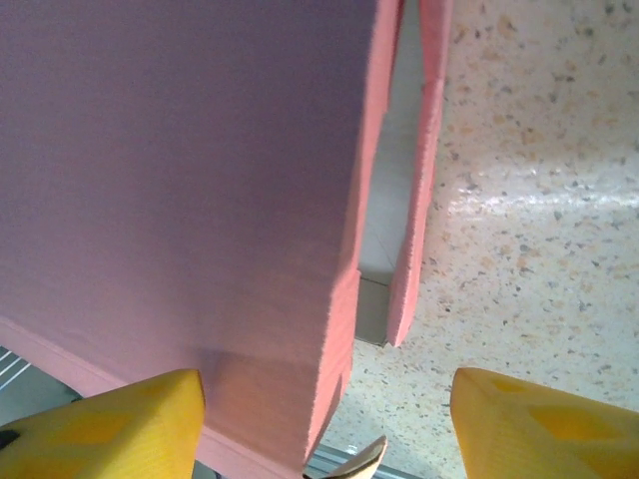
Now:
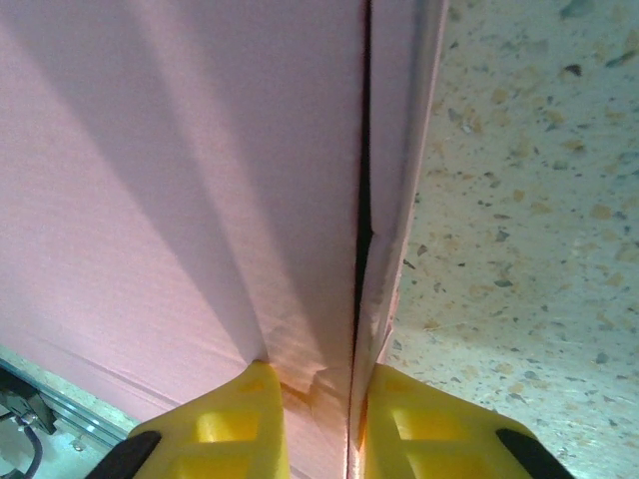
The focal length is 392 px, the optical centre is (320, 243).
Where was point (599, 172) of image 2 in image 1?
[483, 96]
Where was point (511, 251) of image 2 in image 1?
[465, 164]
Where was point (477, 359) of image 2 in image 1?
[485, 250]
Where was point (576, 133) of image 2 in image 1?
[460, 81]
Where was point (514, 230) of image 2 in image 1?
[459, 149]
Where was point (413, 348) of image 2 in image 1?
[443, 259]
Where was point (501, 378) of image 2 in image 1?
[508, 258]
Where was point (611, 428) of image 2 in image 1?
[597, 268]
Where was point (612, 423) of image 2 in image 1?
[595, 264]
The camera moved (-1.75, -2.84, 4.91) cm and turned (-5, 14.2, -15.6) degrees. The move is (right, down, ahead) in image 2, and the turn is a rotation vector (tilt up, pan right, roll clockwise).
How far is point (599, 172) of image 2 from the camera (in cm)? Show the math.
Match in image 1: (483, 96)
Lens distortion: small
Without the rotation = (483, 96) rotated by (5, -14.2, 15.6) degrees = (417, 104)
Disparity in x = 417 - 599 = -182 px
Pixels from centre = 417 - 320 = 97 px
Depth = (focal length * move right - pixels from centre * move ahead) / disparity = (392 * (-1.75) - 97 * 4.91) / (-182) = (-686 - 476.27) / (-182) = -1162.27 / (-182) = 6.4 cm
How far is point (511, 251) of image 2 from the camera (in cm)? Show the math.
Match in image 1: (465, 164)
Lens distortion: small
Without the rotation = (465, 164) rotated by (5, -14.2, 15.6) degrees = (384, 162)
Disparity in x = 384 - 511 = -127 px
Pixels from centre = 384 - 320 = 64 px
Depth = (focal length * move right - pixels from centre * move ahead) / disparity = (392 * (-1.75) - 64 * 4.91) / (-127) = (-686 - 314.24) / (-127) = -1000.24 / (-127) = 7.9 cm
